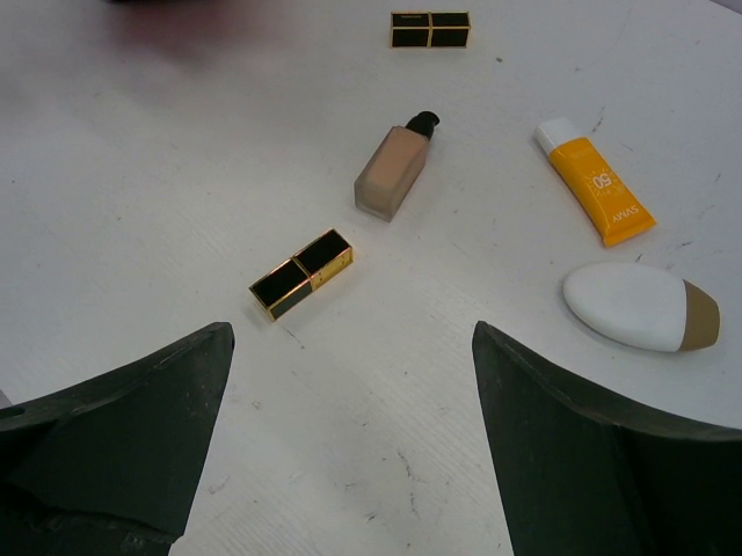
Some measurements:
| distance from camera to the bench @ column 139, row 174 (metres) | 0.376 |
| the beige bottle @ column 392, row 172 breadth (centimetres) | 3.8 |
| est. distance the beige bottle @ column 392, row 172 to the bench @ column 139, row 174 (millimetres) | 212 |
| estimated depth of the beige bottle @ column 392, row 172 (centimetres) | 33.9 |
